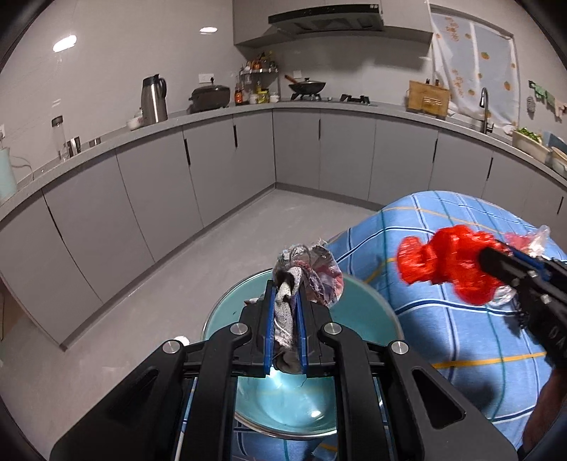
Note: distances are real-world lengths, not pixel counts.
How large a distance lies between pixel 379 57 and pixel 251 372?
2.177 m

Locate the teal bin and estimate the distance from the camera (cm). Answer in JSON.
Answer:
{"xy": [369, 312], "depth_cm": 25.7}

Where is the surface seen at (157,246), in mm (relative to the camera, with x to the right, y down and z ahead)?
(-696, 77, 1067)

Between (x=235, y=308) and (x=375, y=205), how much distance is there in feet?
4.969

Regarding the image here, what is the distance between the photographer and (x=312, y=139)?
154.0 cm

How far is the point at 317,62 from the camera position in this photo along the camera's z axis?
5.272ft

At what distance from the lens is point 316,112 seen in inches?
55.07

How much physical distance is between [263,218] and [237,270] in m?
0.527

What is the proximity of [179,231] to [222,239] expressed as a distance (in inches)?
11.45

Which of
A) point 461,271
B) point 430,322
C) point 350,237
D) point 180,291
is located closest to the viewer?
point 461,271

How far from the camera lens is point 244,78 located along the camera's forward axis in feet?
5.828

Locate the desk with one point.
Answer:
(460, 337)

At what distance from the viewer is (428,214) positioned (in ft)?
1.203

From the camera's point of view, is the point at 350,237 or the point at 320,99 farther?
the point at 320,99

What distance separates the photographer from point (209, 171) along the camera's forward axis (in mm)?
1243

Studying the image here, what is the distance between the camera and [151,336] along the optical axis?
0.778 metres

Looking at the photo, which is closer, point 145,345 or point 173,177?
point 145,345

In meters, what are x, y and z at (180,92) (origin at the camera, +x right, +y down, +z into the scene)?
(-0.832, -1.133, 1.351)

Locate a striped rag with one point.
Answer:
[311, 272]

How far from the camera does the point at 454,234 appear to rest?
0.393 ft
